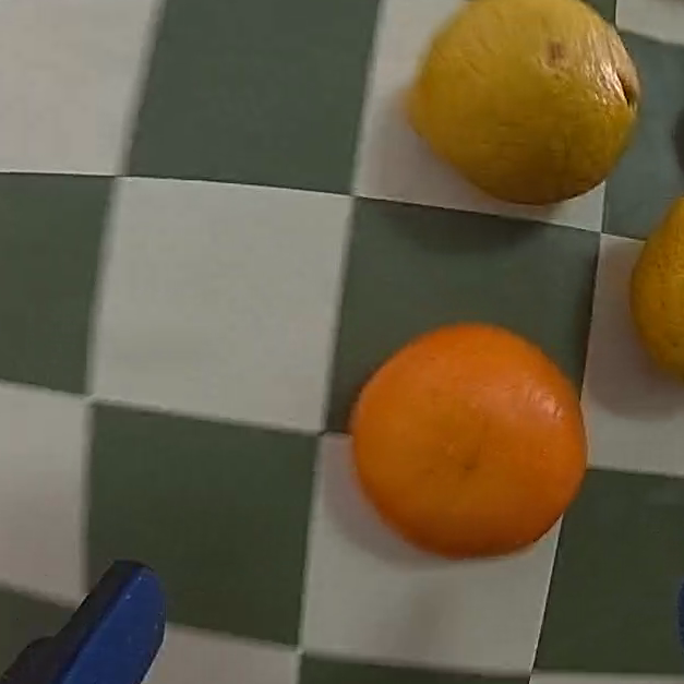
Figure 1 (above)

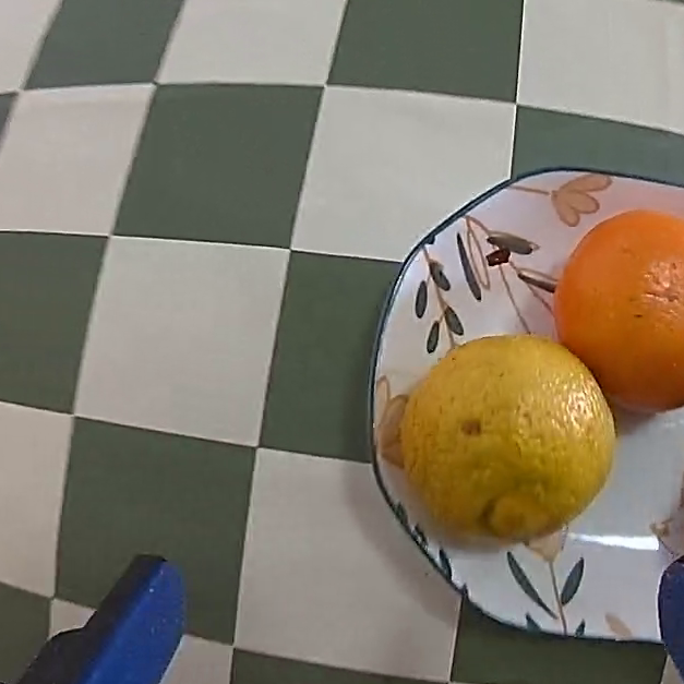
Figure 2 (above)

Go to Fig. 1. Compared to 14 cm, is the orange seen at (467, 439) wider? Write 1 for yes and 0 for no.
0

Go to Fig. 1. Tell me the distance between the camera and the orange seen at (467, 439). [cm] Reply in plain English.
The camera is separated from the orange seen at (467, 439) by 16.8 cm.

